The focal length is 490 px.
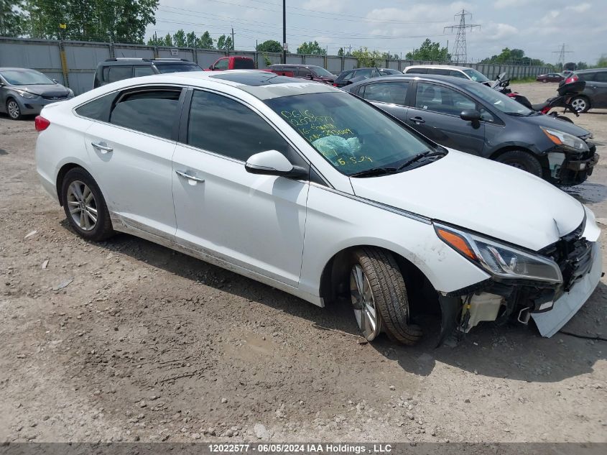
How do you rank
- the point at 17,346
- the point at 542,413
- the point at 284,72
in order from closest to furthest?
the point at 542,413, the point at 17,346, the point at 284,72

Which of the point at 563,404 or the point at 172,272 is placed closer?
the point at 563,404

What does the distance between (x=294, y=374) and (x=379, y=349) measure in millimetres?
623

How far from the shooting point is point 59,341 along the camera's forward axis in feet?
11.0

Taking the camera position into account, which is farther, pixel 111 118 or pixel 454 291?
pixel 111 118

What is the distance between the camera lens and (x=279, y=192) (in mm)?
3361

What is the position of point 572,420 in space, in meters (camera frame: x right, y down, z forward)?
(1.47, 1.05, 2.65)

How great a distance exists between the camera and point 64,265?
4457 mm

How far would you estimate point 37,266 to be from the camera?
4.45 metres

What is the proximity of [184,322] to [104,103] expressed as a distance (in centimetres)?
230

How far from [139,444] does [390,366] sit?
1542 millimetres

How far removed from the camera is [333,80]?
797 inches

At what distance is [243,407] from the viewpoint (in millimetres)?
2766

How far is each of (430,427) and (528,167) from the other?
16.9 feet

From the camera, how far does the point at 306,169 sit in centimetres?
332

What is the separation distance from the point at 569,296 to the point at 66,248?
4.43 meters

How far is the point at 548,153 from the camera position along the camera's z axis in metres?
6.60

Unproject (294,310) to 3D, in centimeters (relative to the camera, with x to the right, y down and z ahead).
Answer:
(-7, 65, 379)

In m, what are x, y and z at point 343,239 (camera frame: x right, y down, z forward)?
(0.25, 0.07, 3.13)

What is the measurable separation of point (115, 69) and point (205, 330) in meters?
12.2

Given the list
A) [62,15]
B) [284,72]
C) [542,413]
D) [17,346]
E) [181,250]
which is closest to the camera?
[542,413]

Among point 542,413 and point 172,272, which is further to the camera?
point 172,272

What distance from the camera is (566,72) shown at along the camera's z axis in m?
24.0
